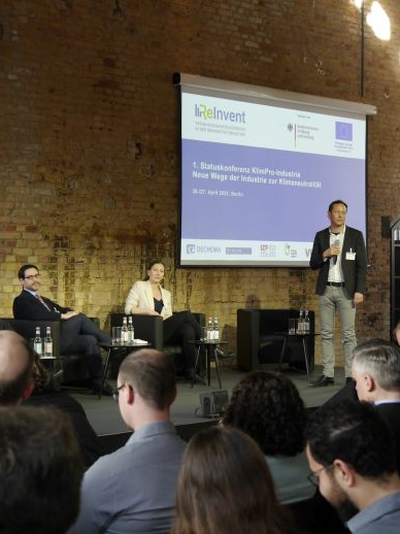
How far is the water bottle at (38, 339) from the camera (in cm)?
822.0
